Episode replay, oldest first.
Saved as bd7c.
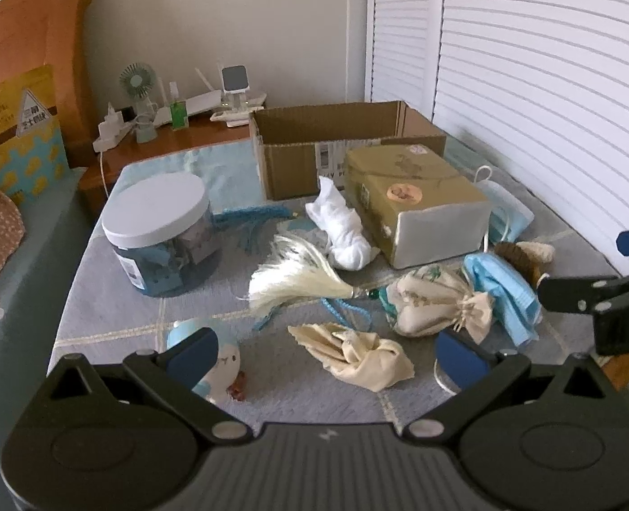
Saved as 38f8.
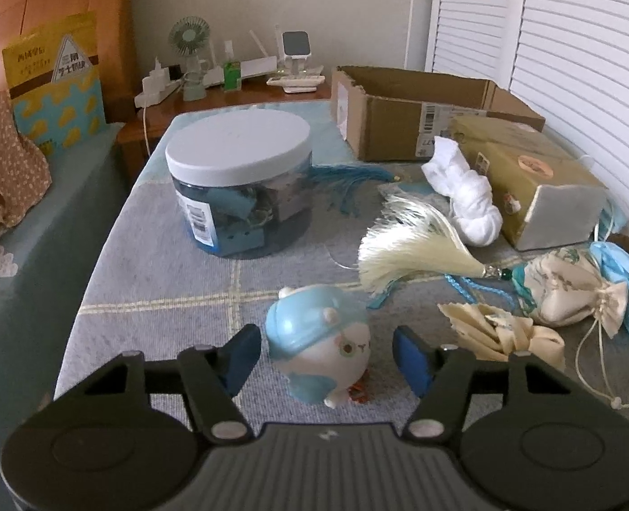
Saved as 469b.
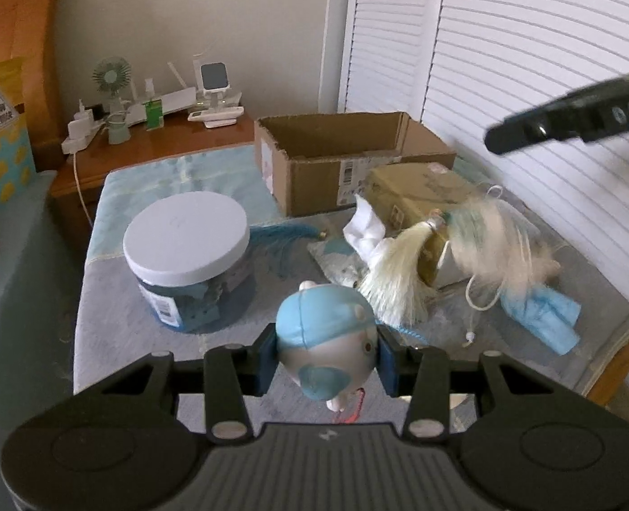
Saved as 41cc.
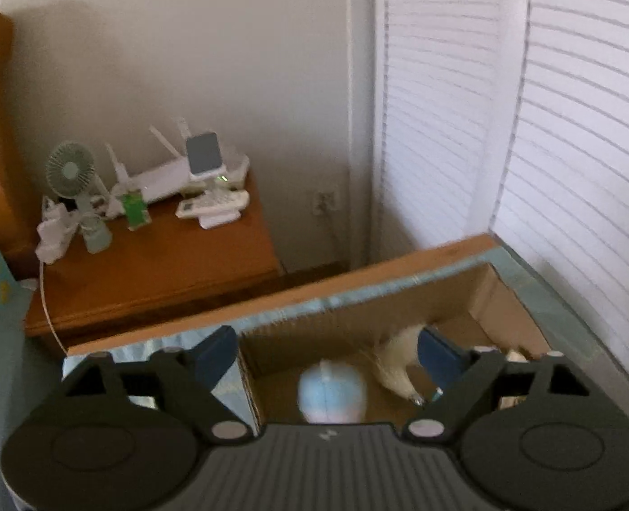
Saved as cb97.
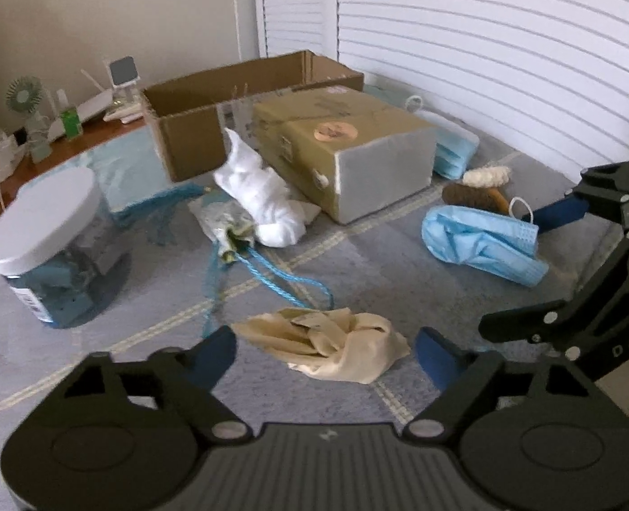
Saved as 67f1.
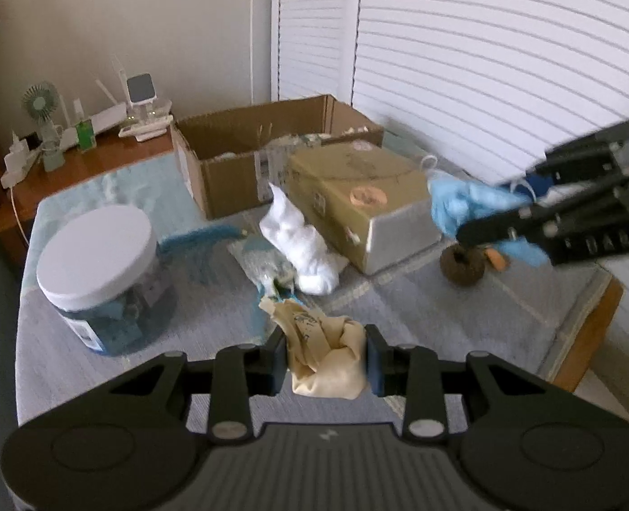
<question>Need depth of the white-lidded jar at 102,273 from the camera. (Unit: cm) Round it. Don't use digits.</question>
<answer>eighteen centimetres</answer>
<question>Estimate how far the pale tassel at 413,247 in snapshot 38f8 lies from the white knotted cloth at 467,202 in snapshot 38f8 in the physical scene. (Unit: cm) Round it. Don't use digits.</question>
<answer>five centimetres</answer>
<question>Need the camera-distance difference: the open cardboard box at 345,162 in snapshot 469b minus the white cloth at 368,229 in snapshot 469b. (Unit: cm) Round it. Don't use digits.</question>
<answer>six centimetres</answer>
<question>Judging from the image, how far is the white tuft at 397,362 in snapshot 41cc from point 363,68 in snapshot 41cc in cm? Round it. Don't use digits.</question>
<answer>seventy-one centimetres</answer>
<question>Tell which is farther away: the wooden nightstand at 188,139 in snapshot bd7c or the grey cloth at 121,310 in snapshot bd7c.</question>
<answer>the wooden nightstand</answer>
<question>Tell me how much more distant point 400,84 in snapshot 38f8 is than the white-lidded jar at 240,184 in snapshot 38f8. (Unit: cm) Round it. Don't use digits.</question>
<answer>twenty centimetres</answer>
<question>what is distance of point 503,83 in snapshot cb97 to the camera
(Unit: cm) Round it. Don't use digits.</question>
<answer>thirty-two centimetres</answer>
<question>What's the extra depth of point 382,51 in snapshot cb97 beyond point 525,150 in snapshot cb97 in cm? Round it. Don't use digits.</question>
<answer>thirteen centimetres</answer>
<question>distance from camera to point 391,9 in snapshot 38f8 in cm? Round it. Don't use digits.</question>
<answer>seventy-nine centimetres</answer>
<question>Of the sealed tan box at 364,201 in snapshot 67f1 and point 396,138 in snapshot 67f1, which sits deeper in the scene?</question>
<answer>point 396,138 in snapshot 67f1</answer>
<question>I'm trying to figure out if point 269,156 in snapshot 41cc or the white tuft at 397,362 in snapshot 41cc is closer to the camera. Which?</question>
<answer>the white tuft at 397,362 in snapshot 41cc</answer>
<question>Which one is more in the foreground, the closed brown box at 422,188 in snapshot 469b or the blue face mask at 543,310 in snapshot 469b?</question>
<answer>the blue face mask</answer>
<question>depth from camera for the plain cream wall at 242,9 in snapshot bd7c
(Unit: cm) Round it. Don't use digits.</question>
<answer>seventy-eight centimetres</answer>
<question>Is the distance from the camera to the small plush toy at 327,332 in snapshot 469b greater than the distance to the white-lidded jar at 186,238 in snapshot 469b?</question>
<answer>no</answer>
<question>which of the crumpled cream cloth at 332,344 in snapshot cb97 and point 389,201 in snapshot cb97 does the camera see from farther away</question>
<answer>point 389,201 in snapshot cb97</answer>
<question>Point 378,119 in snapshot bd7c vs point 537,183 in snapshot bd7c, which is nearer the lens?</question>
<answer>point 537,183 in snapshot bd7c</answer>
